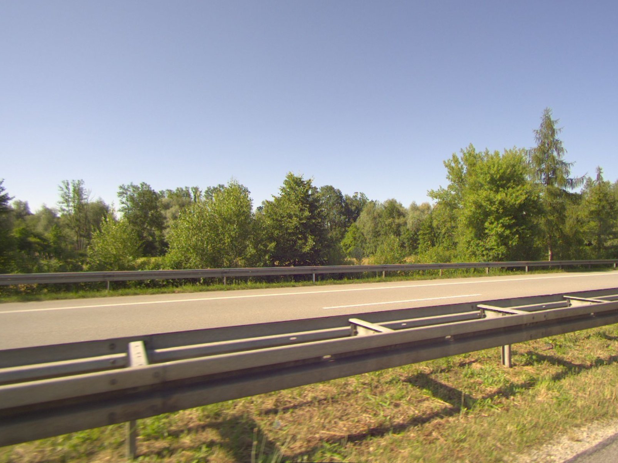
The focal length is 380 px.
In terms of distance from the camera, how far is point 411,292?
12.1 metres

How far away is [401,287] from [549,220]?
914 inches

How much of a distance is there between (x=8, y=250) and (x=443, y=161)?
56.0 metres

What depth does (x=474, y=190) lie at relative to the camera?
28.7 m

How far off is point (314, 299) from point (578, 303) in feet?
22.9

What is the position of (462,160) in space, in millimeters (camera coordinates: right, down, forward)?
(24513, -10866, 59784)

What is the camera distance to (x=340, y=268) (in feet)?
57.9

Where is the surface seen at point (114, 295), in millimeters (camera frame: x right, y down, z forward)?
(-5990, 1912, 11977)

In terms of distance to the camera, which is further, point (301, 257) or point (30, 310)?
point (301, 257)

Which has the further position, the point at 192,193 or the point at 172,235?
the point at 192,193

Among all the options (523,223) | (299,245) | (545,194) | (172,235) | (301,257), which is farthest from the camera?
(545,194)

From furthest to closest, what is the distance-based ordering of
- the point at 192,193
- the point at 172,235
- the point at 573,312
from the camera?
1. the point at 192,193
2. the point at 172,235
3. the point at 573,312

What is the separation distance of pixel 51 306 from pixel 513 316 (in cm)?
1032

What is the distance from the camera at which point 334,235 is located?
1986cm

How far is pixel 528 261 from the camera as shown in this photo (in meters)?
24.6

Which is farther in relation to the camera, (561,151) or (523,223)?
(561,151)

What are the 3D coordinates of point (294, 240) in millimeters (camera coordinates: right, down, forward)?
(-766, 452, 20234)

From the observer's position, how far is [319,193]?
817 inches

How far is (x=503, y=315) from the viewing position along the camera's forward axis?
12.5 ft

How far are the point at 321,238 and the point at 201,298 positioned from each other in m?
9.51

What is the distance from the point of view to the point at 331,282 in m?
16.2

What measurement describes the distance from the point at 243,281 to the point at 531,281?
1197 centimetres

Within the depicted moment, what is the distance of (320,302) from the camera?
9.94 m
